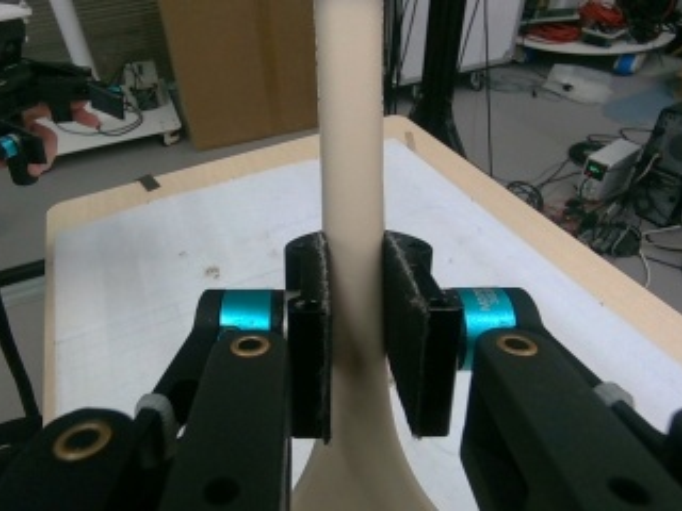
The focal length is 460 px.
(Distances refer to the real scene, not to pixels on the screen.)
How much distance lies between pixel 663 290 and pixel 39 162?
1584 millimetres

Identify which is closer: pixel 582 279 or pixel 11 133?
pixel 11 133

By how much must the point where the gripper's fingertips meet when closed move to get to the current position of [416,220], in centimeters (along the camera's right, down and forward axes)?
(9.1, -4.9, 46.3)

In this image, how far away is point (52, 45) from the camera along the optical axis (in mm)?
2042

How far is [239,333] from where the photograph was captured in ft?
0.228

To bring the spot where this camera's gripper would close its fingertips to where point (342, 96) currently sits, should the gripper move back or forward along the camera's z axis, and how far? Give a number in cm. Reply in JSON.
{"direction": "back", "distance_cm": 2.2}

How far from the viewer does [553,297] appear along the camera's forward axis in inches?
18.75

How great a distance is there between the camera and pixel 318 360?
0.245 feet

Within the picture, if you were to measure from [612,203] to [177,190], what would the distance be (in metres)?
1.524

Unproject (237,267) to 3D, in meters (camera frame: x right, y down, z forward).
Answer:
(-0.117, 0.013, 0.515)

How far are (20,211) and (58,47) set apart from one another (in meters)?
0.891

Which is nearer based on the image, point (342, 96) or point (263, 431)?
point (263, 431)

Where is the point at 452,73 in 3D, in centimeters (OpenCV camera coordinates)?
(34.8, -57.2, 147.8)

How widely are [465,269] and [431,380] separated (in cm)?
44.7

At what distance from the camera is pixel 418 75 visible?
222.0 centimetres

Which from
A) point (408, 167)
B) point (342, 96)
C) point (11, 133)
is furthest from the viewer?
point (408, 167)

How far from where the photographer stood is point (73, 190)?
1781 mm

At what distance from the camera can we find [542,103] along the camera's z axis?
237.8cm

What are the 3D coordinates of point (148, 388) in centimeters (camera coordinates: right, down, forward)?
(-17.1, 11.8, 39.7)

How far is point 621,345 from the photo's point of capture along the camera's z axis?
43.2 centimetres

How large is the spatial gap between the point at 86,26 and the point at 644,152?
7.699 feet

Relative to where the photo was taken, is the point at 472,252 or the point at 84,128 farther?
the point at 84,128

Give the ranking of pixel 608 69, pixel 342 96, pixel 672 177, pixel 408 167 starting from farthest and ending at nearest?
1. pixel 608 69
2. pixel 672 177
3. pixel 408 167
4. pixel 342 96

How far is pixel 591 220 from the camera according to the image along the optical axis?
5.243 ft

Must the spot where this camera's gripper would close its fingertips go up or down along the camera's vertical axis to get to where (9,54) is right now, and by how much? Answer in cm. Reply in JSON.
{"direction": "up", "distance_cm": 18.1}

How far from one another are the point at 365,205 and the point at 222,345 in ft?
0.138

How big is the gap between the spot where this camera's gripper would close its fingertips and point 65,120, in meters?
0.394
